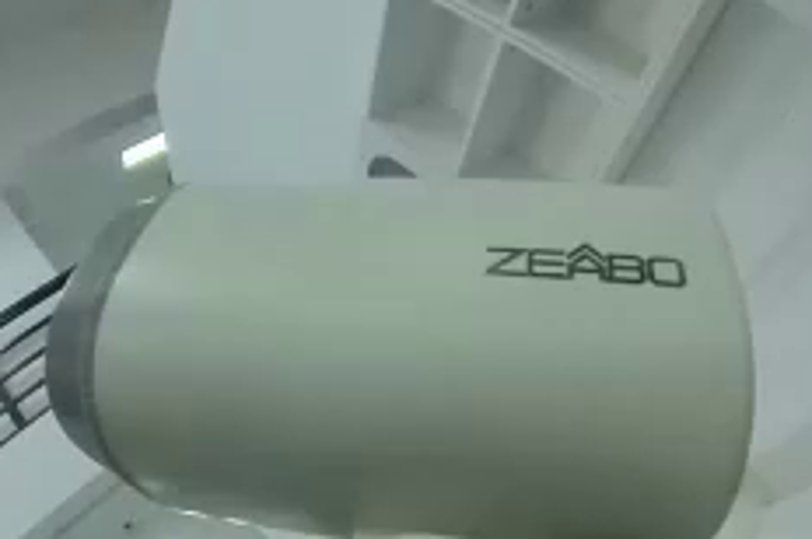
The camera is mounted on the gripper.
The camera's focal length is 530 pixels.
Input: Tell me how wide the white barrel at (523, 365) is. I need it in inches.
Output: 2.5 inches
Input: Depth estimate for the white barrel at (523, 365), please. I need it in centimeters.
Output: 8.1 centimeters
